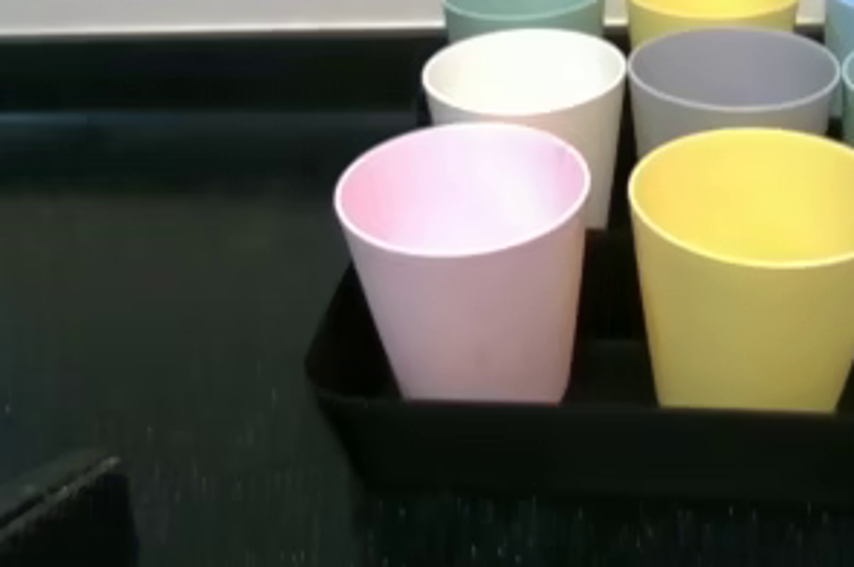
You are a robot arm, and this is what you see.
Looking through the back of a transparency of this image, is the pink cup near (464, 195) on the right or left of the yellow cup near (765, 203)? Return JSON.
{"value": "right"}
Scanning the image right to left, which of the grey cup near (713, 76) or the pink cup near (464, 195) would the arm reach last? Return JSON.
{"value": "the pink cup"}
Could the gripper sweep through the whole right half of the photo and hit the yellow cup near (765, 203)? Return JSON.
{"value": "yes"}
